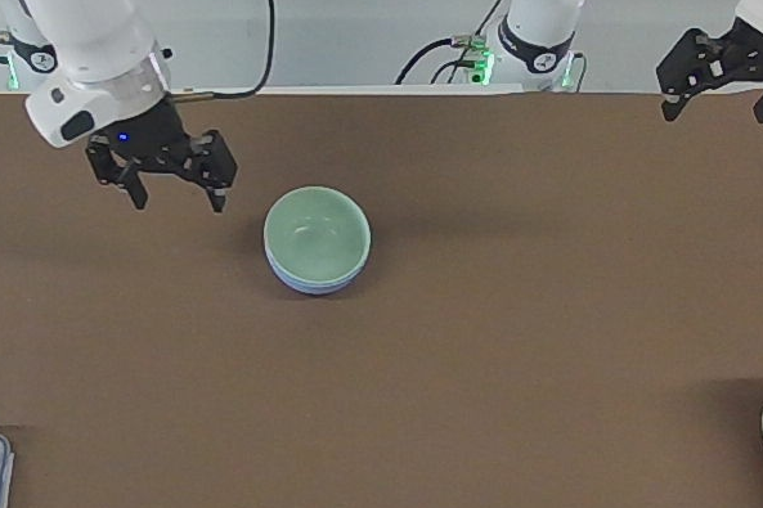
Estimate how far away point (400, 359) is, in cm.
98.1
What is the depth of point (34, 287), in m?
1.031
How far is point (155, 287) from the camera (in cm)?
103.6
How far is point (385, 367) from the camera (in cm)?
97.4
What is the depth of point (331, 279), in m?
0.996
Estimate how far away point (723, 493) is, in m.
0.889
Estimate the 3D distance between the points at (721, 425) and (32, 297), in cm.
86.2
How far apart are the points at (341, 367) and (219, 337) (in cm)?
15.8
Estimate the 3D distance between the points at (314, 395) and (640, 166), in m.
0.612
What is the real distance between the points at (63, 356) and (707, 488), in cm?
76.8
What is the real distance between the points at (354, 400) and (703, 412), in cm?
41.8
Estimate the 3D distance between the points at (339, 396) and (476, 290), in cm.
24.2
